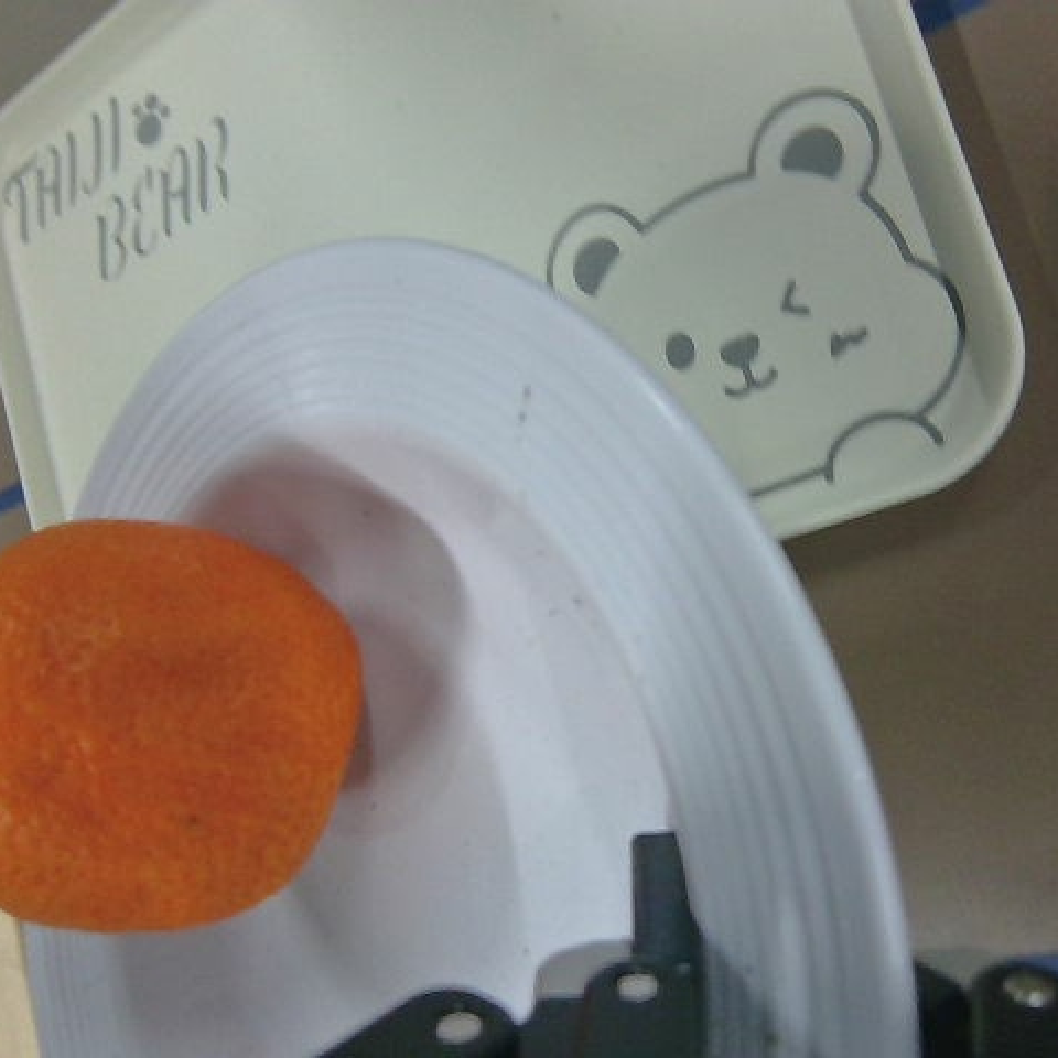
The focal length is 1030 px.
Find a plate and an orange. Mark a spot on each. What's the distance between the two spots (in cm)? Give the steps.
Plate: pixel (527, 549), depth ≈ 17.5 cm
Orange: pixel (137, 721), depth ≈ 19.4 cm
Offset across the image ≈ 8.3 cm
Depth offset = 19.4 - 17.5 = 1.9 cm
Total distance = √(offset across the image² + depth offset²) = √(8.3² + 1.9²) = 8.5 cm
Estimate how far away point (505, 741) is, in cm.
20.0
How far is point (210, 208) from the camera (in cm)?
37.8
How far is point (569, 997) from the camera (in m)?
0.118
